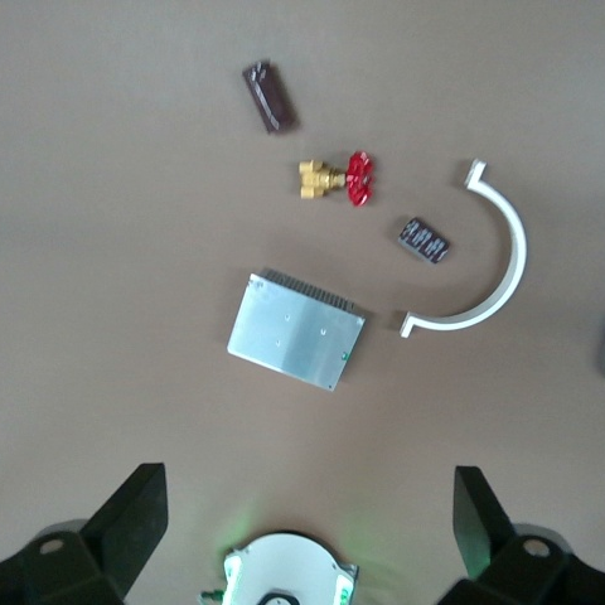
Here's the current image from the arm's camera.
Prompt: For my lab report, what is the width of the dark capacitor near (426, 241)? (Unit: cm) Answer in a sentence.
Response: The dark capacitor near (426, 241) is roughly 3.0cm across.

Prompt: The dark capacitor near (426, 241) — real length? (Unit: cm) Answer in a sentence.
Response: The object referred to as the dark capacitor near (426, 241) is roughly 5.2cm long.

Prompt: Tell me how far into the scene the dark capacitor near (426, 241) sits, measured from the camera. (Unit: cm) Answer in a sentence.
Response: From where the picture was taken, the dark capacitor near (426, 241) is about 49.8cm away.

